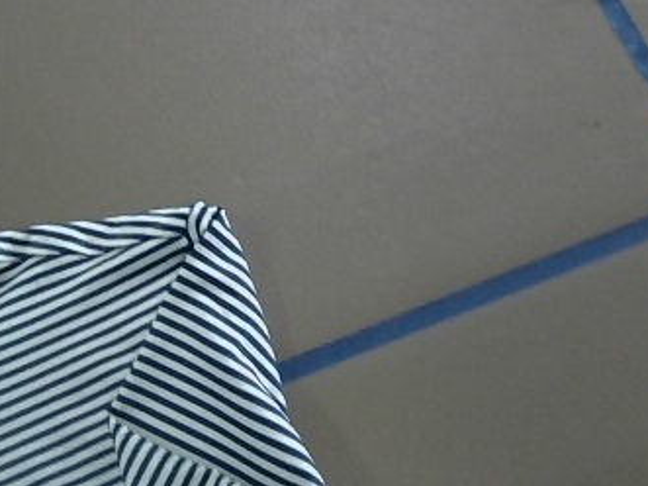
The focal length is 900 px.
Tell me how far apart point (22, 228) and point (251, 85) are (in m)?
0.13

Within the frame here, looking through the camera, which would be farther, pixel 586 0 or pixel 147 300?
pixel 586 0

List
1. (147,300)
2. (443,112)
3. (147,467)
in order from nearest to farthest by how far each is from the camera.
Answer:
(147,467) → (147,300) → (443,112)

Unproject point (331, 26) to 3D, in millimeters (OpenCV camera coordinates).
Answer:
(4, -105, 440)

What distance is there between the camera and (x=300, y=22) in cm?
44.2

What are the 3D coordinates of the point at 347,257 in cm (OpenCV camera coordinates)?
(1.0, 0.6, 40.2)

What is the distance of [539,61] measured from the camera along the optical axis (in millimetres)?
425

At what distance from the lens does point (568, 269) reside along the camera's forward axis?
39.3 cm

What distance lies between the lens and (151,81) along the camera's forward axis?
437 millimetres

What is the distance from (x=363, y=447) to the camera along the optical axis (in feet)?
1.23

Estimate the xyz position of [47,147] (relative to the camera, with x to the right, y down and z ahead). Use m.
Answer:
(-0.133, -0.046, 0.430)

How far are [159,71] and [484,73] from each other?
15.5 centimetres

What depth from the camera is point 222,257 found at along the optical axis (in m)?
0.39

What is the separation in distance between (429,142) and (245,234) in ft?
0.31

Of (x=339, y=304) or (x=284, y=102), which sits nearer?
(x=339, y=304)

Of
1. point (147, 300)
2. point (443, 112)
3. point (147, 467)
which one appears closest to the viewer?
point (147, 467)

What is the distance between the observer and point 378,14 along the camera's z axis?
44.0cm

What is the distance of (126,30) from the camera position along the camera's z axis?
44.8 centimetres

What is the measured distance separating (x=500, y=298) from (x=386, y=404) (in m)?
0.07

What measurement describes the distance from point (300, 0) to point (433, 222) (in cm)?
13.2

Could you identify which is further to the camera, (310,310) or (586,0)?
(586,0)

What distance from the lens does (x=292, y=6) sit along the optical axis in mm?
445

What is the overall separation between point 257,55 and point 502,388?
7.61 inches
